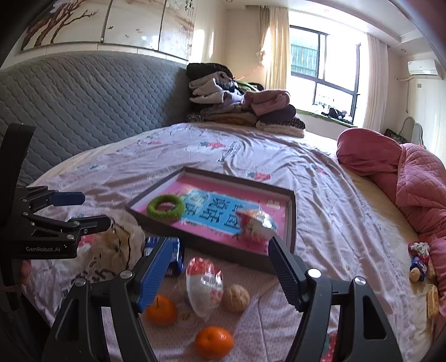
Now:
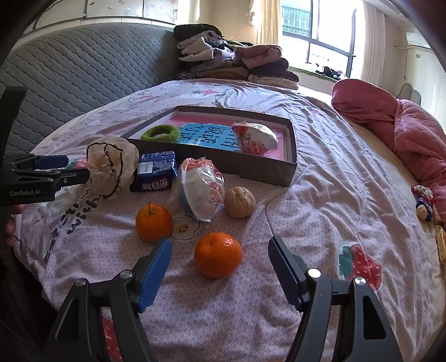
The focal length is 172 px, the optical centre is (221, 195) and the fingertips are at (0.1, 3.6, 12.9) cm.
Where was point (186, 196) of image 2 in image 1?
[189, 299]
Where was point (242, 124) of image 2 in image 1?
[245, 211]
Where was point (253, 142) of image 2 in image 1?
[254, 233]
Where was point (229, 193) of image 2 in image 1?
[227, 293]
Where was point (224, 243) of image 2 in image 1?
[219, 339]
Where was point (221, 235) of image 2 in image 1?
[217, 331]
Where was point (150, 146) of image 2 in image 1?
[156, 225]
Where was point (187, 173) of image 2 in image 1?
[191, 279]
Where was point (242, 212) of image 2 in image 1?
[237, 309]
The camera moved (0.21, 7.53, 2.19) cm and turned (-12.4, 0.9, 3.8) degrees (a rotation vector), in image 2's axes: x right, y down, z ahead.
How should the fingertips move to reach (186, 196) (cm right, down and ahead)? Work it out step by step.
In image 1: (189, 299)
Lens distortion: too large to triangulate
Depth ≈ 15.0 cm
Right of the camera = (x - centre x) × depth / focal length = (186 - 221) × 15.0 / 172 = -3.1 cm
Down from the camera = (y - centre y) × depth / focal length = (196 - 195) × 15.0 / 172 = 0.1 cm
From the fingertips = (right, down, depth) - fingertips = (-3.1, 0.1, 15.0) - (0.1, 3.6, 12.9) = (-3.2, -3.5, 2.1) cm
Between the fingers? no
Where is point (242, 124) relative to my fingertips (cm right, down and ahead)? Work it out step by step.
In image 1: (245, 211)
Lens distortion: too large to triangulate
Depth ≈ 25.3 cm
Right of the camera ≈ 3.3 cm
Down from the camera ≈ -11.2 cm
From the fingertips = (right, down, depth) - fingertips = (3.3, -11.2, 25.3) - (0.1, 3.6, 12.9) = (3.2, -14.8, 12.4) cm
Between the fingers? no
